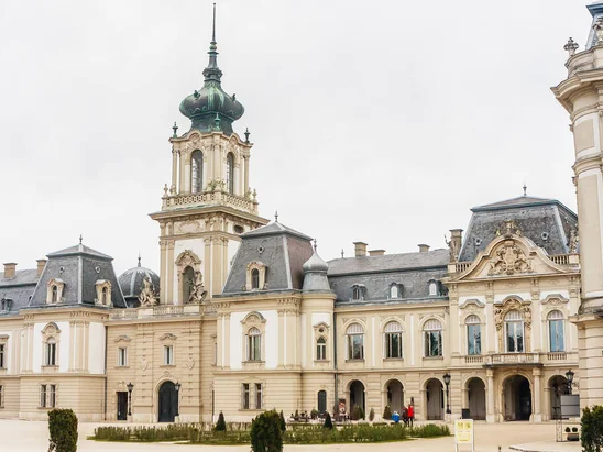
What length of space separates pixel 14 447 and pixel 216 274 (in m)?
34.2

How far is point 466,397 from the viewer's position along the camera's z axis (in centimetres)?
5940

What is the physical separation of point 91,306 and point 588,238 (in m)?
47.4

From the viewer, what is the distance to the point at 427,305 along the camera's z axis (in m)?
62.4

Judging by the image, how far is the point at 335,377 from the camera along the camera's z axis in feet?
212

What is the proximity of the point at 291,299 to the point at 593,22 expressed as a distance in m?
33.3

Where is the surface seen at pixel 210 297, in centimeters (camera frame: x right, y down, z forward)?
(-646, 509, 7097)

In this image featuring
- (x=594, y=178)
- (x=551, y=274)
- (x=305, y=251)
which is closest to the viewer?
(x=594, y=178)

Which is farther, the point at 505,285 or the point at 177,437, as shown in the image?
the point at 505,285

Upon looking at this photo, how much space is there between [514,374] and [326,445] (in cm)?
2277

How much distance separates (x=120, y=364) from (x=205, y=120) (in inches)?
761

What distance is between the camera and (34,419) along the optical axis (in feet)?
238

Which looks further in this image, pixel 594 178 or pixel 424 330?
pixel 424 330

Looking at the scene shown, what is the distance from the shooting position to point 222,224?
238 feet

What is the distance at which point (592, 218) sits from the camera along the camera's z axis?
110ft

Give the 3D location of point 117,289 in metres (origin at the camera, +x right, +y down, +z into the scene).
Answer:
(-14.37, 4.98, 77.73)

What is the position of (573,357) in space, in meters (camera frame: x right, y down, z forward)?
(15.22, 7.38, 55.87)

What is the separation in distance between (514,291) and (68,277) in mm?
34072

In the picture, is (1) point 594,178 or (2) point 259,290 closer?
(1) point 594,178

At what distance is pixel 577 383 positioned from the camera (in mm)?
54459

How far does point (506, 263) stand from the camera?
58.6 m

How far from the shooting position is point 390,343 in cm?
6388

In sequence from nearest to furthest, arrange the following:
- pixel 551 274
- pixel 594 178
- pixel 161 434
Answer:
pixel 594 178, pixel 161 434, pixel 551 274
